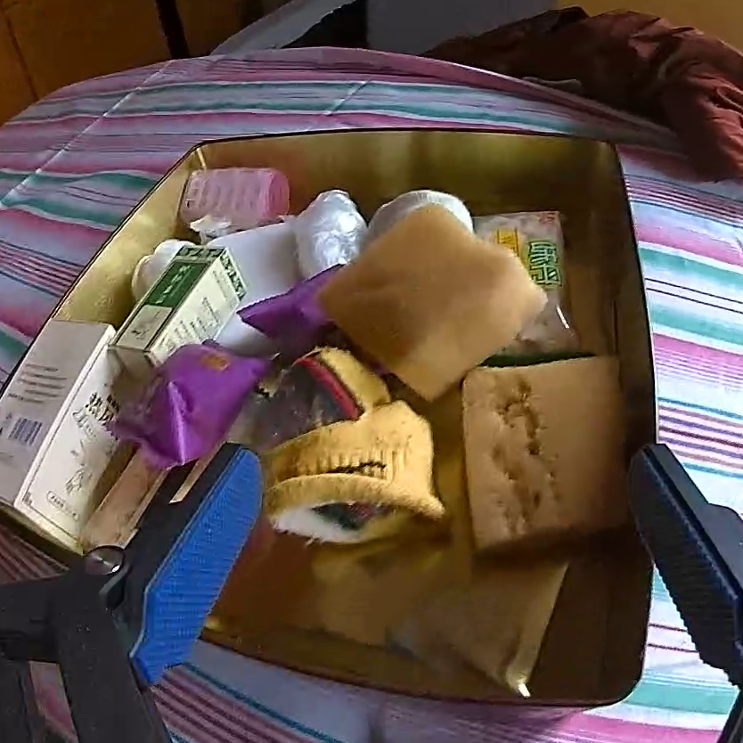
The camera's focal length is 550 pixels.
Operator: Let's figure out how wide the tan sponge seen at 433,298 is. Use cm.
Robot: 6
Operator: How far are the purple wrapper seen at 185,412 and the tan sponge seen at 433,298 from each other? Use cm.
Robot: 10
